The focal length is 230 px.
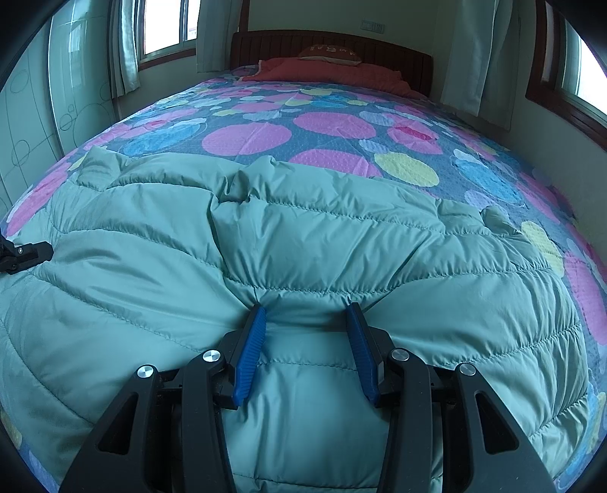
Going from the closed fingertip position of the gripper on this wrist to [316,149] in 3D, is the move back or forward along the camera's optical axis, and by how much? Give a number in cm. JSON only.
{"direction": "forward", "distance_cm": 15.8}

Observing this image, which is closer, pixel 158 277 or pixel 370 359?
pixel 370 359

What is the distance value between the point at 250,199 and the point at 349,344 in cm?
9.7

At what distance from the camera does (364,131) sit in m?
0.371

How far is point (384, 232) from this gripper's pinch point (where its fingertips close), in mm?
68

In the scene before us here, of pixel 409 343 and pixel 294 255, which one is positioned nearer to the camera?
pixel 409 343

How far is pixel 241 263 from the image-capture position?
11.9 cm

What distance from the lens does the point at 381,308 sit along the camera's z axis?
0.379 feet

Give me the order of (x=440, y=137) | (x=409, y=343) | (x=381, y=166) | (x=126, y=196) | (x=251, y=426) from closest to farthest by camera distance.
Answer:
(x=251, y=426) < (x=409, y=343) < (x=126, y=196) < (x=381, y=166) < (x=440, y=137)

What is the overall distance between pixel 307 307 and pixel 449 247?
96 mm

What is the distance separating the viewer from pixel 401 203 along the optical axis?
161 mm

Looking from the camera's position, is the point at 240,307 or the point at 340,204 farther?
the point at 340,204

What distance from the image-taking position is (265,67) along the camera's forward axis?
1122mm

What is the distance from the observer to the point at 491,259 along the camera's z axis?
120 mm

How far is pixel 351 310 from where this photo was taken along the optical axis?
0.110 meters

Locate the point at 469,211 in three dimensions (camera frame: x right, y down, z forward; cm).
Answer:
(14.3, -3.9, 16.8)

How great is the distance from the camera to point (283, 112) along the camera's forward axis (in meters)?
0.417

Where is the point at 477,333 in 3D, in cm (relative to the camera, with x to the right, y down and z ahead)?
(8.5, 4.0, 8.9)

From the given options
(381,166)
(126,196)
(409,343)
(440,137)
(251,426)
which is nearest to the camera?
(251,426)

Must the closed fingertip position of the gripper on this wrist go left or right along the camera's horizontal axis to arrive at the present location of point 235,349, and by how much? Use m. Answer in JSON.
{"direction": "left", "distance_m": 0.028}

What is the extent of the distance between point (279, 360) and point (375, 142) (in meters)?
0.357

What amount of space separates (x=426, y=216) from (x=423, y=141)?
1.092 ft

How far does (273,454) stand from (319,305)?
0.248 feet

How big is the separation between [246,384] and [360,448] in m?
0.051

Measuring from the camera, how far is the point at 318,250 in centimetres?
12.4

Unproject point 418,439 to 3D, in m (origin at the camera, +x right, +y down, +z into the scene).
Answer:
(0.027, 0.046, 0.039)

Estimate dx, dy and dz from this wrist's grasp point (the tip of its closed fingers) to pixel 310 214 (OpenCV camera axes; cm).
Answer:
(0.1, -6.0, 0.5)
